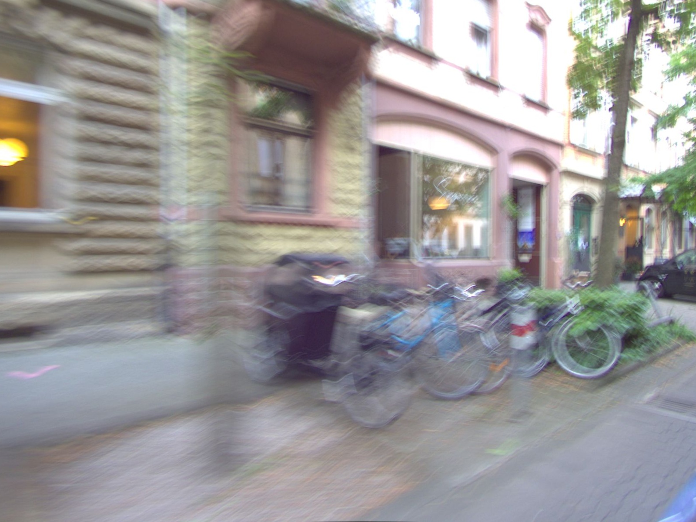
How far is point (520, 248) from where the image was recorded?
14.2 m

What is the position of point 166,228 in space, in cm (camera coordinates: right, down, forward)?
(-251, -44, 609)

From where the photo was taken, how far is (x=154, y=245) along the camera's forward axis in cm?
598

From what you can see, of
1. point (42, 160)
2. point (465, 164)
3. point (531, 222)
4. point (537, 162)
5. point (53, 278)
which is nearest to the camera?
point (53, 278)

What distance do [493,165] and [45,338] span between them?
10047 mm

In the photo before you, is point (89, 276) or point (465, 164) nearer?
point (89, 276)

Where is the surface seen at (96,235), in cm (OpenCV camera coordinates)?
(-317, -32, 558)

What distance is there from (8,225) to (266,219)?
316 centimetres

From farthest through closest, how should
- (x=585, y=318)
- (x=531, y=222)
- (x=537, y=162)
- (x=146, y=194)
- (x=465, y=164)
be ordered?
(x=531, y=222) → (x=537, y=162) → (x=465, y=164) → (x=146, y=194) → (x=585, y=318)

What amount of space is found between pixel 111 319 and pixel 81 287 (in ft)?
1.65

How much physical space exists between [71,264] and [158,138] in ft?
6.27

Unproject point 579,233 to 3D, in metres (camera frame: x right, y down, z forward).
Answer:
(8.40, -0.97, 15.30)

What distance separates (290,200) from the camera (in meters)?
7.91

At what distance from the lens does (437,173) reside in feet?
43.0

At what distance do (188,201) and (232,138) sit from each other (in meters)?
3.68

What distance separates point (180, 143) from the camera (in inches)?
241

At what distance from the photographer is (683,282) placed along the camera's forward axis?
1155 cm

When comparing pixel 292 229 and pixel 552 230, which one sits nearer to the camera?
pixel 292 229

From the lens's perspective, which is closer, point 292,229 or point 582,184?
point 292,229

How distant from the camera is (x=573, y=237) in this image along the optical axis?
51.8 ft

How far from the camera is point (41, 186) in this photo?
6.24m

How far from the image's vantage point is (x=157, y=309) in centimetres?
599

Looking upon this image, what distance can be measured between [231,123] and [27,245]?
3899mm
